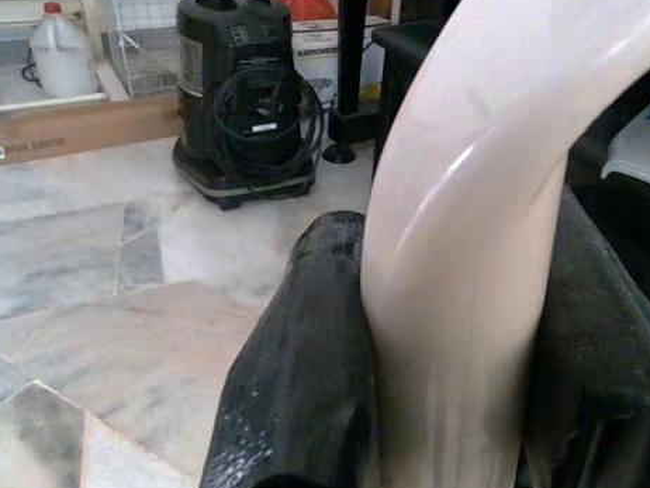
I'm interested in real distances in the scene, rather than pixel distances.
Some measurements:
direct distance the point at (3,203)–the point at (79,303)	38 cm.
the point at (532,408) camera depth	6 cm.
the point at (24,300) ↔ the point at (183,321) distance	29 cm.
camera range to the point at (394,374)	6 cm.
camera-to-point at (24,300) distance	104 cm.
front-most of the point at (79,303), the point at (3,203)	The point at (79,303).
